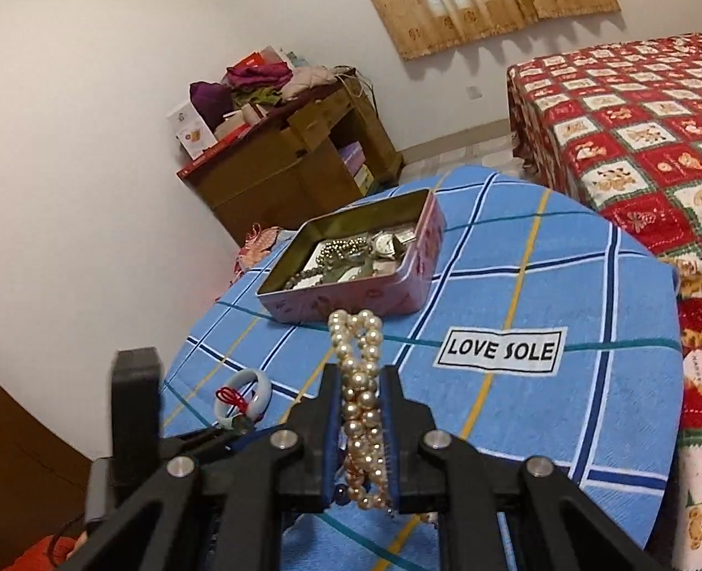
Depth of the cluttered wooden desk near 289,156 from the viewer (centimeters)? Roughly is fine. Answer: About 125 cm.
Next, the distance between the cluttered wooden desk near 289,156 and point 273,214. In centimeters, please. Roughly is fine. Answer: Roughly 30 cm.
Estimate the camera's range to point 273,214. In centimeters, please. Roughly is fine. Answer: It's 146 cm away.
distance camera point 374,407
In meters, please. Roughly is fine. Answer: Maybe 0.11 m.
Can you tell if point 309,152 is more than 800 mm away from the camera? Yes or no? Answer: yes
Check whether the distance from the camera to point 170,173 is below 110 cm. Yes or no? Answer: no
